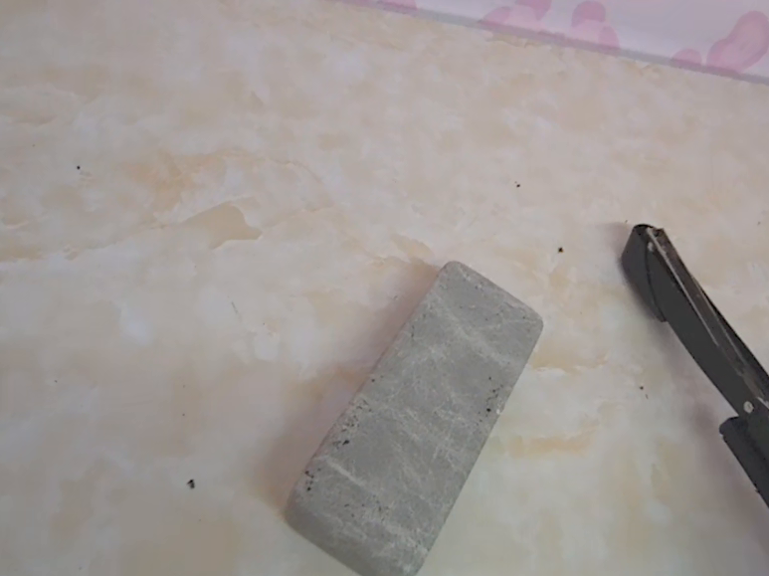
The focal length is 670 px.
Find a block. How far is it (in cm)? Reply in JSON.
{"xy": [395, 458], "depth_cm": 31.0}
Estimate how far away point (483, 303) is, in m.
0.369
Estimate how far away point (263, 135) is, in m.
0.434
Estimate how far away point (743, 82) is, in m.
0.664
